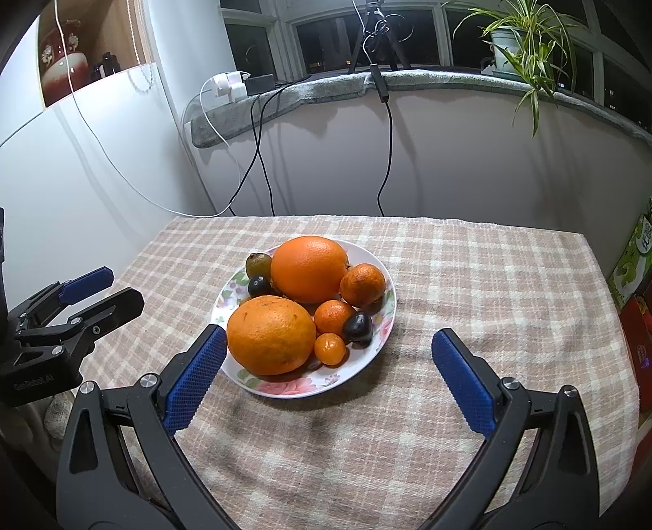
* **Euclidean distance the point at [327, 448] to the point at [443, 95] (cm):** 48.0
* **sensor-to-point at [443, 95] distance (cm):** 31.6
* **depth to the point at [247, 58] (cm):** 87.6
* **camera-nearest of the point at [148, 378] and the point at [430, 376]:** point at [148, 378]
